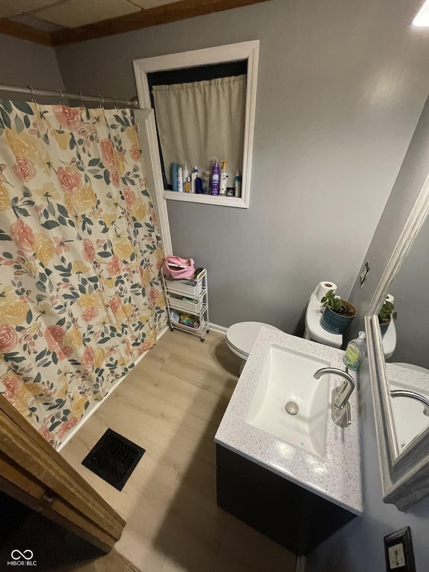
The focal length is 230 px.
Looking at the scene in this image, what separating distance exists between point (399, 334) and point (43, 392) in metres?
1.71

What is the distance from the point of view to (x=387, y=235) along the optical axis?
104cm

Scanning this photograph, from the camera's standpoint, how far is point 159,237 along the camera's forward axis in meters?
1.94

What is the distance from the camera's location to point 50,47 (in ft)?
5.16

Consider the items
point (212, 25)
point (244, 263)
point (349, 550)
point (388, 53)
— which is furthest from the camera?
point (244, 263)

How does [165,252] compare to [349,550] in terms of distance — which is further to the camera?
[165,252]

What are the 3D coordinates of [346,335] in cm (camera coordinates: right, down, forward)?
(74, 28, 129)

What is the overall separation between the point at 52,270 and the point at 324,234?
1.56 meters

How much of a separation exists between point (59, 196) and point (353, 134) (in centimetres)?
151

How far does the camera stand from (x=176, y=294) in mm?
2094

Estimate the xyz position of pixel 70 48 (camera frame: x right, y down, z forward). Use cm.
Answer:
(-95, -157, 153)

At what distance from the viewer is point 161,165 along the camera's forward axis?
5.80 feet

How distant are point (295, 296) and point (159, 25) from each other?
1804 mm

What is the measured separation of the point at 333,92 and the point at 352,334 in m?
1.19

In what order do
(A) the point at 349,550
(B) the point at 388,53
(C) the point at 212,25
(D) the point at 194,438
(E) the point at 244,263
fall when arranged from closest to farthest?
1. (A) the point at 349,550
2. (B) the point at 388,53
3. (C) the point at 212,25
4. (D) the point at 194,438
5. (E) the point at 244,263

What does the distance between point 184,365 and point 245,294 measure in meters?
0.80

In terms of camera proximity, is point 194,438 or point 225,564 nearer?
point 225,564

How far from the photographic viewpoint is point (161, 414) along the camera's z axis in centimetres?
162

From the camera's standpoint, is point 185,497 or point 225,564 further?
point 185,497

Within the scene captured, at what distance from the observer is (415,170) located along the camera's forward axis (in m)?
0.90

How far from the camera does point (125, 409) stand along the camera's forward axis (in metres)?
1.65

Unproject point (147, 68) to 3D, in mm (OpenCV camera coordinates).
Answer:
(-406, -1312, 1393)

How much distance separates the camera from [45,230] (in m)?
1.16
